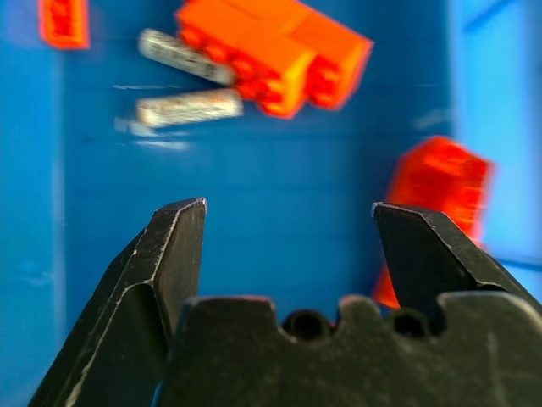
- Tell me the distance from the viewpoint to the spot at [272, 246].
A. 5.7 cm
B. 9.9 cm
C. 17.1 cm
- C
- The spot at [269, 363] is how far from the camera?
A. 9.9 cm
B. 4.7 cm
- B
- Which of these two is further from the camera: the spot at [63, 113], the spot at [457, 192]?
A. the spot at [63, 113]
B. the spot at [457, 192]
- A
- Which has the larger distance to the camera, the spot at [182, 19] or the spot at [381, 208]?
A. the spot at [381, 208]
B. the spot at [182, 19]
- B
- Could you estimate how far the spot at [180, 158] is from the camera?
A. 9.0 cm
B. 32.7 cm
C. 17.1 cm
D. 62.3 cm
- C
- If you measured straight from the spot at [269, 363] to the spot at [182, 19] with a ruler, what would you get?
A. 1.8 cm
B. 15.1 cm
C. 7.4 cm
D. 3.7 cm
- B
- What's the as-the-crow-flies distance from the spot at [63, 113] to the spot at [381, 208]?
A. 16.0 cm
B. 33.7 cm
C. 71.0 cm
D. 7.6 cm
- A
